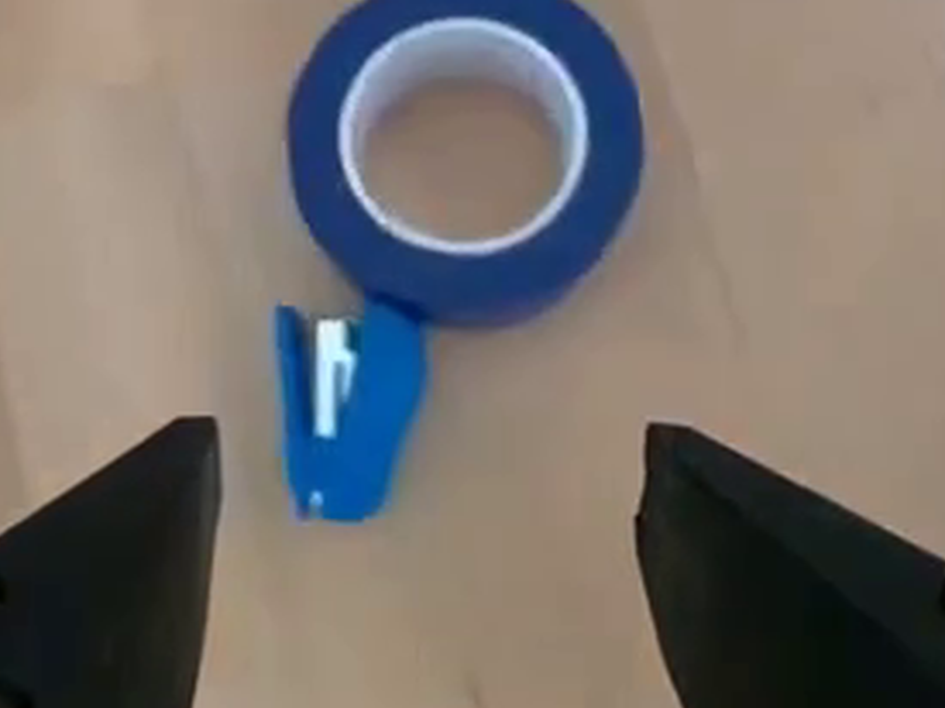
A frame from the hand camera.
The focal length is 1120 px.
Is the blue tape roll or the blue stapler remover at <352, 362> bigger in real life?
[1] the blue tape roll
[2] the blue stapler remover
[1] the blue tape roll
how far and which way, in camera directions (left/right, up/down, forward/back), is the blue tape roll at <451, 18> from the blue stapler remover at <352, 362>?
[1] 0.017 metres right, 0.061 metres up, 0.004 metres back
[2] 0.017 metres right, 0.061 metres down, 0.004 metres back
[1] 0.017 metres right, 0.061 metres up, 0.004 metres back
